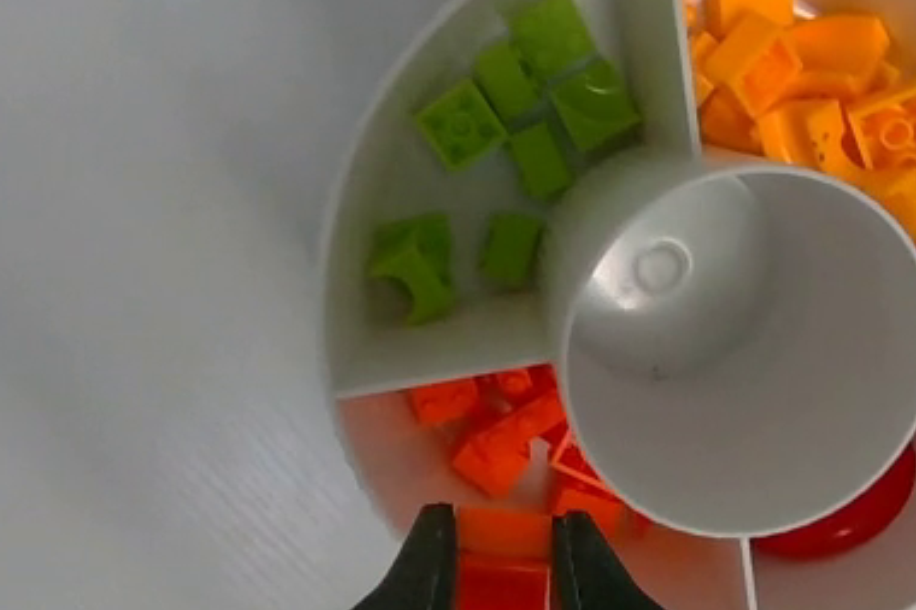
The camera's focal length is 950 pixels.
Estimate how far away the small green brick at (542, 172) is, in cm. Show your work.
Actual span ≈ 1.7 cm
Edges: (524, 131), (554, 197)
Apparent span = sqrt((554 - 524)^2 + (197 - 131)^2) = 72 px
Depth = focal length * actual span / apparent span = 950 * 1.7 / 72 = 22.4 cm
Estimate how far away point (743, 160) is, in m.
0.15
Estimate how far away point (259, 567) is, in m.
0.29
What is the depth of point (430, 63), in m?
0.19
